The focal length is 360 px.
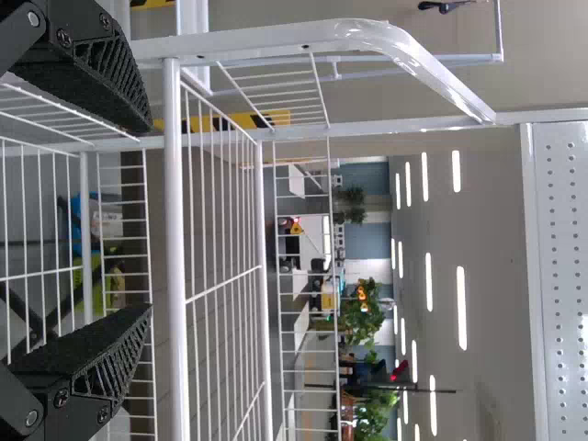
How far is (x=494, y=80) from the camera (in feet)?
4.560

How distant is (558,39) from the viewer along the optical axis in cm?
135.6

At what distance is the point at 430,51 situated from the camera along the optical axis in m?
1.432

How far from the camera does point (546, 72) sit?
1.359 m

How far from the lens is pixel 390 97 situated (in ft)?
4.774

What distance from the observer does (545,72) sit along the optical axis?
1.360 m
